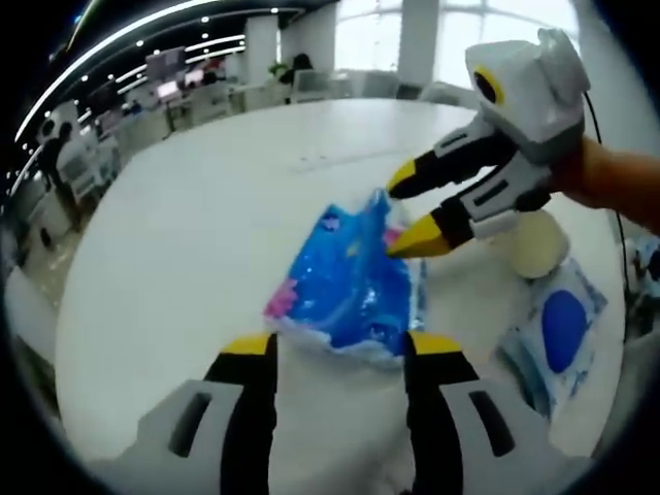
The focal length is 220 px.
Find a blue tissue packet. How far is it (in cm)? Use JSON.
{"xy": [347, 299], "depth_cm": 12.6}
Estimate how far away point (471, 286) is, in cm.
17.0
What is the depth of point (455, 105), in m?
1.993
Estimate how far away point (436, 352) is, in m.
0.081
